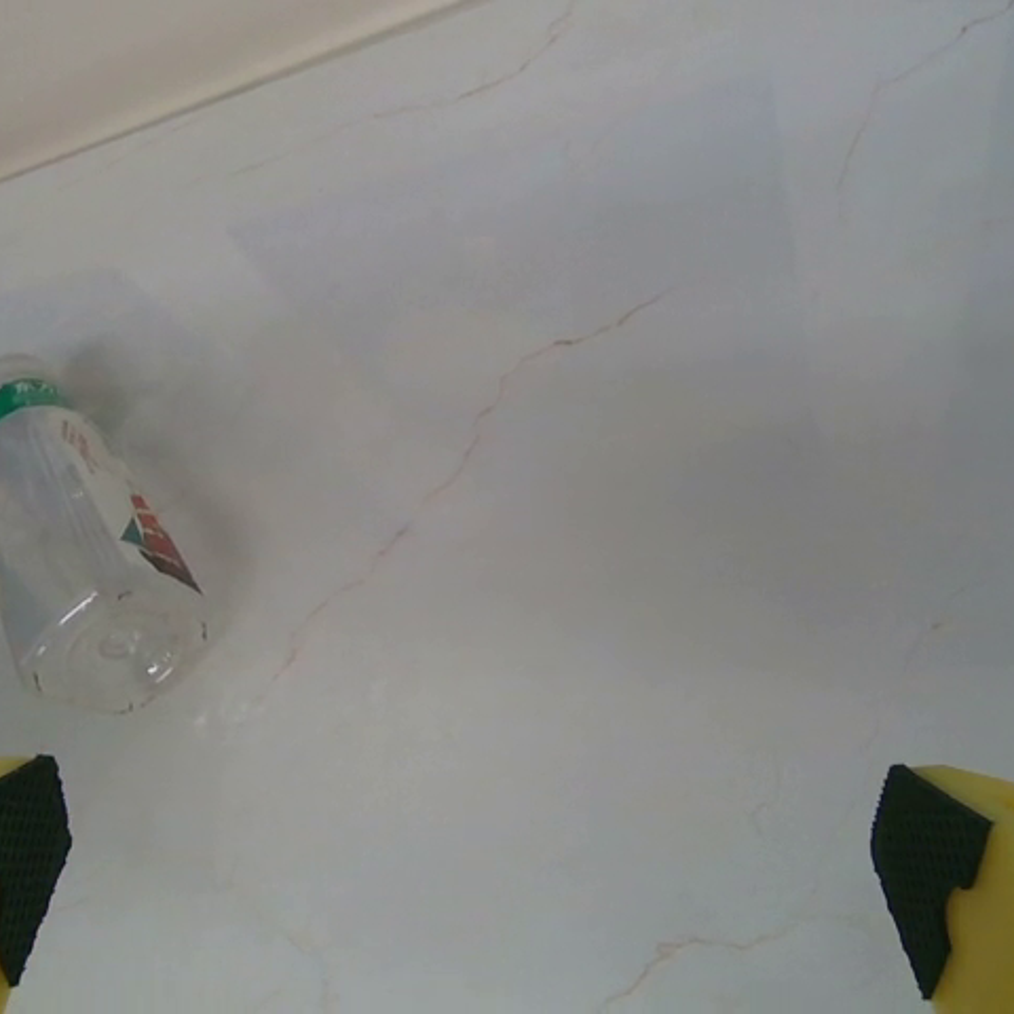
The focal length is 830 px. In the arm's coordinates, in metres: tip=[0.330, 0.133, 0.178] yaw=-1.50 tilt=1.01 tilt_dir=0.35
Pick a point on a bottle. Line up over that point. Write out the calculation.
Bottle: at (98, 601)
Where the gripper would land: (704, 883)
Offset right in the picture ≈ -0.181 m
Offset up in the picture ≈ 0.088 m
Picture right, in the arm's axes = (cos(yaw), sin(yaw)) = (cos(-1.50), sin(-1.50)) = (0.071, -0.997)
Picture up, in the arm's axes = (-sin(yaw), cos(yaw)) = (0.997, 0.071)
Move = offset right × picture right + offset up × picture up = -0.181 × (0.071, -0.997) + 0.088 × (0.997, 0.071) = (0.075, 0.187) m
Goal = tip + move = (0.330, 0.133) + (0.075, 0.187) = (0.405, 0.320) m
Length of the move = √(0.075² + 0.187²) = 0.201 m
Lined up before the move (within 0.02 m)? 0.201 ≥ 0.02, so no
